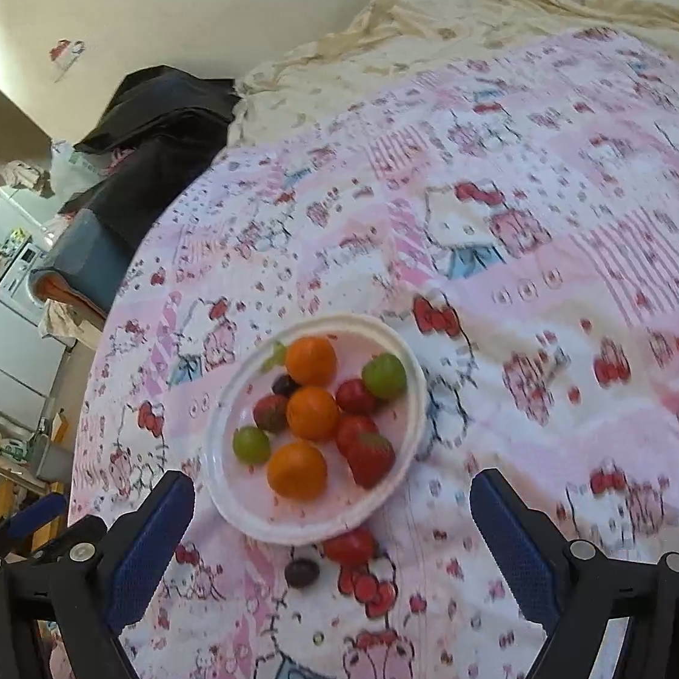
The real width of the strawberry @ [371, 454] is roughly 1.2 inches.
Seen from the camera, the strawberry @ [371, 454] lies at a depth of 9.2 inches.
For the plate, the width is 7.7 inches.
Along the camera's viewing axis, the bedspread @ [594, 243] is 9.0 inches out.
